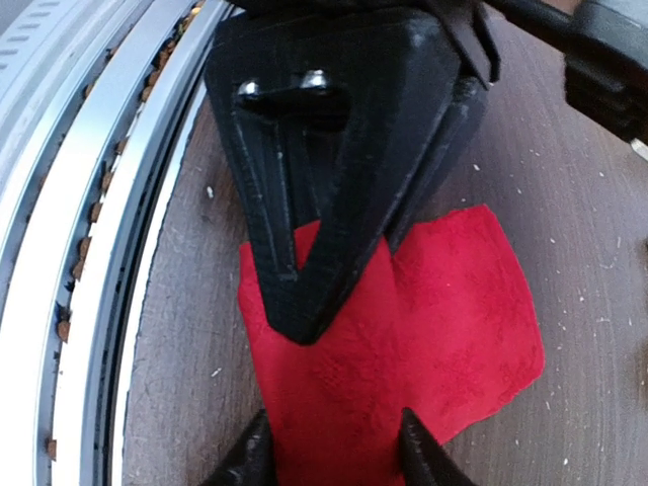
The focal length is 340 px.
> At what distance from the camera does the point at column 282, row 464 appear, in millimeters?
Maybe 72 millimeters.
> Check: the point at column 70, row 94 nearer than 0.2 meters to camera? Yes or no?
yes
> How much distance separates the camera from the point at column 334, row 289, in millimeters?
Somewhere near 78 millimeters.
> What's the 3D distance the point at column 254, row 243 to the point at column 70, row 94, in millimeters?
They're about 121 millimeters apart.
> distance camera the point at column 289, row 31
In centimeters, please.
Close to 6.6 centimeters.
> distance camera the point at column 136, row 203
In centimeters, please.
Close to 11.2 centimeters.
